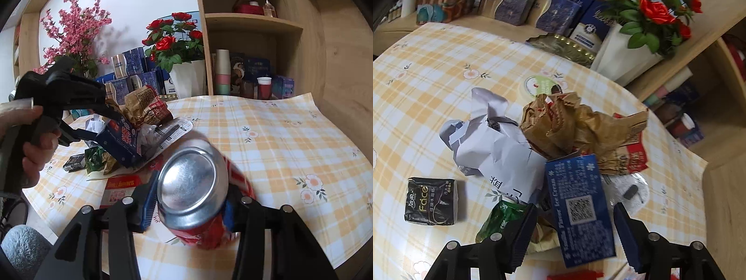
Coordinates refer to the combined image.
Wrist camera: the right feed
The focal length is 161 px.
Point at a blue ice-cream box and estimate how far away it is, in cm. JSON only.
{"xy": [581, 210], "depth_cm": 11.2}
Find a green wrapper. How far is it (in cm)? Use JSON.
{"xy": [497, 220], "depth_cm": 12.6}
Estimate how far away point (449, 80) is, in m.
0.180
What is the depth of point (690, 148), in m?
0.612
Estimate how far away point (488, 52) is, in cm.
24.4
